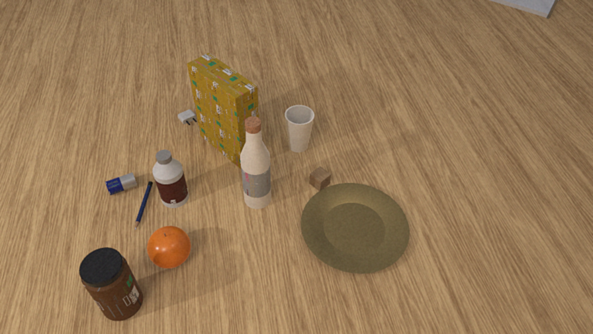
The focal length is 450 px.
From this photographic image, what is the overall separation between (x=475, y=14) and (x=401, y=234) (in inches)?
39.64

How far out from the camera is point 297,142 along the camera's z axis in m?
1.073

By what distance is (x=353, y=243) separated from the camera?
0.929 meters

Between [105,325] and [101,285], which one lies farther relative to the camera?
[105,325]

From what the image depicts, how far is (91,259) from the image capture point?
0.735 m

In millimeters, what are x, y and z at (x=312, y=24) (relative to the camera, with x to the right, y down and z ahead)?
(52, -473, 1497)

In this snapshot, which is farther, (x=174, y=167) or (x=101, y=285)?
(x=174, y=167)

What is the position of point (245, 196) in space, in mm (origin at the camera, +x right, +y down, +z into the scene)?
(-110, 64, 971)

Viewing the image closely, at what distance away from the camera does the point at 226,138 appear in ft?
3.368

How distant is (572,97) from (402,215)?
70.4 centimetres

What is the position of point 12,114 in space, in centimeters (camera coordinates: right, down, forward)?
(-74.1, -13.7, 117.0)

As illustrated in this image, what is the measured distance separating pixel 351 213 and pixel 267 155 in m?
0.234

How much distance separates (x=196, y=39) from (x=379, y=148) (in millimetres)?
701

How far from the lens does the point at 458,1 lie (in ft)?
5.337

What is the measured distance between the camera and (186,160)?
1.077 metres

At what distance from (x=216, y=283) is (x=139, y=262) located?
0.164 metres

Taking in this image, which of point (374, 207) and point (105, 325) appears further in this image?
point (374, 207)

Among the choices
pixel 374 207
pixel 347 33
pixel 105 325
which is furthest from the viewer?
pixel 347 33

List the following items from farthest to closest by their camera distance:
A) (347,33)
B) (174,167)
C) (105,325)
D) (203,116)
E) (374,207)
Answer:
1. (347,33)
2. (203,116)
3. (374,207)
4. (174,167)
5. (105,325)

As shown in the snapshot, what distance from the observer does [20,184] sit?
3.333 ft

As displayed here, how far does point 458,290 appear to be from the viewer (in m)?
0.869

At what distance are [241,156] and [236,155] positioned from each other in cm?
15.0

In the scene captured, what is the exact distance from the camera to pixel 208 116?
1.034 m
